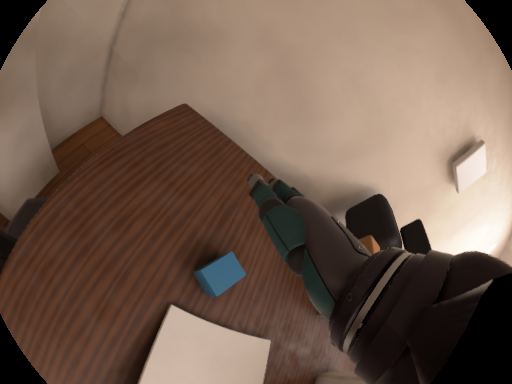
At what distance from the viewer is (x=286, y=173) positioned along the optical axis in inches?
33.38

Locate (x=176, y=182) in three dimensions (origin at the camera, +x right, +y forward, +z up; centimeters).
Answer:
(-16.4, 32.6, 2.0)

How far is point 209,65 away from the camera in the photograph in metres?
0.578

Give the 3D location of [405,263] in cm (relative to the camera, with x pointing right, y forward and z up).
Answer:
(5.8, 4.4, -2.8)

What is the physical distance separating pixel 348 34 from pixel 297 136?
0.494 meters

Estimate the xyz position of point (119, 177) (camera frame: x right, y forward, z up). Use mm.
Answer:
(-255, 248, 27)

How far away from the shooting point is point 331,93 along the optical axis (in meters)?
0.537

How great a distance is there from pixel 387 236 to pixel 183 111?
0.816 m

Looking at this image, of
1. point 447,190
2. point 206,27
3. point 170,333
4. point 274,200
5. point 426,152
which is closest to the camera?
point 274,200

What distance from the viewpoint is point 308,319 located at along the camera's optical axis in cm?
35.0

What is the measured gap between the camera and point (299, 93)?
57.8 centimetres

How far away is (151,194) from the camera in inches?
11.00

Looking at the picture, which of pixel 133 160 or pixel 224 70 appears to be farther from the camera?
pixel 224 70

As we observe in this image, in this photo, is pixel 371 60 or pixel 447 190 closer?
pixel 371 60

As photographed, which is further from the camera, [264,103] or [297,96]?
[264,103]

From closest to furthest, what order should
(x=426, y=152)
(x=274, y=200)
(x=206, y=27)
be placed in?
(x=274, y=200), (x=206, y=27), (x=426, y=152)

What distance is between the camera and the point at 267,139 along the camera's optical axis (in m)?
0.755

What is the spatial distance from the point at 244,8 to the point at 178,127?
55.4 centimetres

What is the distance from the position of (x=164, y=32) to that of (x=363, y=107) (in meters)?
0.965

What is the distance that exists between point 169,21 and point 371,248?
3.918 ft

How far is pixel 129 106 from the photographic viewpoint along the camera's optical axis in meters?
0.808

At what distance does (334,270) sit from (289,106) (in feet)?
2.247

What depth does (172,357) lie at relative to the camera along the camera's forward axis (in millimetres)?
143
